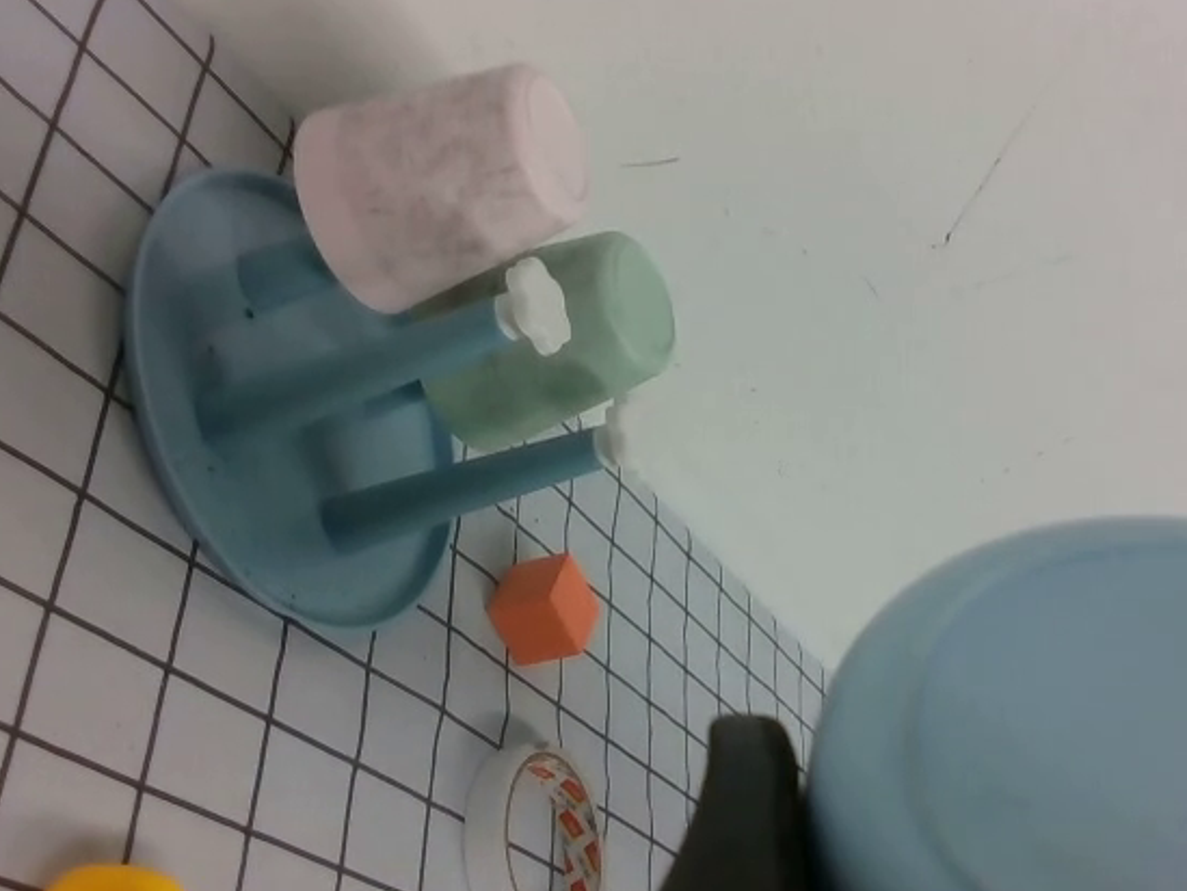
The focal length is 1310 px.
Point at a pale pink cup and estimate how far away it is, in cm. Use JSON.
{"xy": [442, 176], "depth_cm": 45.6}
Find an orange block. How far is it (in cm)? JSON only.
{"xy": [541, 610], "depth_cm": 61.8}
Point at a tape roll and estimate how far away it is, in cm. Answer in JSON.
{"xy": [537, 846], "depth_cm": 61.2}
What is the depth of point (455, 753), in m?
0.574
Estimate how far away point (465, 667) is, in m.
0.600
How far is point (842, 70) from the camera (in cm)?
57.7
